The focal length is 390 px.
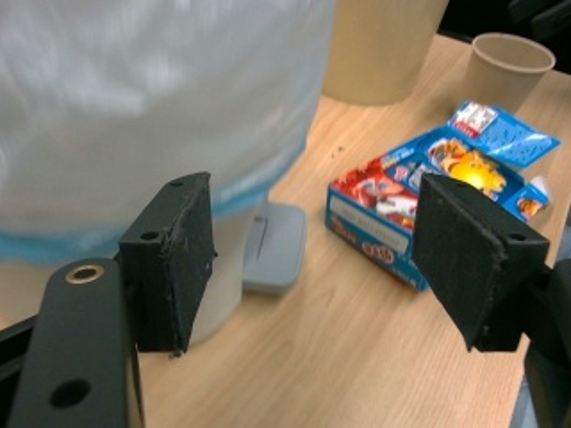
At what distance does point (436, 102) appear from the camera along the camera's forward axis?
446 millimetres

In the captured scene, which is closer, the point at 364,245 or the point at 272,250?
the point at 272,250

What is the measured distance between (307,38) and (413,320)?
0.200m

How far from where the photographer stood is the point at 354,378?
0.754ft

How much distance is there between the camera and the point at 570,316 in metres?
0.062

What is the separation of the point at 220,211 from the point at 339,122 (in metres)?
0.298

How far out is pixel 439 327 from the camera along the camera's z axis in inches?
10.04

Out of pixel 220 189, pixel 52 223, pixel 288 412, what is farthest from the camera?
pixel 288 412

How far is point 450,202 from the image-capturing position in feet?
0.304

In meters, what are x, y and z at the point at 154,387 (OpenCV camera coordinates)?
(-0.075, 0.099, 0.221)

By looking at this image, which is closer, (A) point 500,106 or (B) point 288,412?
(B) point 288,412

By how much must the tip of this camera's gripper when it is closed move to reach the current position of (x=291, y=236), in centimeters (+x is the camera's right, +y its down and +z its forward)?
(-0.1, 1.9, 15.2)

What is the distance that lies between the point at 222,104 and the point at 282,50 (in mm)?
25

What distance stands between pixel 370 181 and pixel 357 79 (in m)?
0.167

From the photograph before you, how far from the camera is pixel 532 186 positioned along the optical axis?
0.320m

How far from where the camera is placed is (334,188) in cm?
27.8

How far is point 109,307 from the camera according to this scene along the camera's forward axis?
0.205ft

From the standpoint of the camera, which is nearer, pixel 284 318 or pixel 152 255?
pixel 152 255

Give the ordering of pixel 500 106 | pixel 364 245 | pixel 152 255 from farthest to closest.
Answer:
pixel 500 106, pixel 364 245, pixel 152 255

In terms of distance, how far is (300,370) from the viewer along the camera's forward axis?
232 millimetres

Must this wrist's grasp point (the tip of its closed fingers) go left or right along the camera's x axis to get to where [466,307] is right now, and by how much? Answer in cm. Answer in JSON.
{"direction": "right", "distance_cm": 3.5}

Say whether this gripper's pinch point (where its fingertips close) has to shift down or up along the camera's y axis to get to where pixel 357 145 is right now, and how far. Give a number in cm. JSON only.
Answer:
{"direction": "up", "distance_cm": 6.3}

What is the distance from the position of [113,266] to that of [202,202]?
29 millimetres

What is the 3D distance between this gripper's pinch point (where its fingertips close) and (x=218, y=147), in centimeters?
2.8

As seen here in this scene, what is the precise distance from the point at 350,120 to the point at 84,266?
37.2 cm

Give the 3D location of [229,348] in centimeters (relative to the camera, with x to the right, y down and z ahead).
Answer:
(-3.5, 8.3, 23.8)

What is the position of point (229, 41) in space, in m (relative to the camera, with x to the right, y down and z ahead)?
(-0.013, -0.041, 0.092)
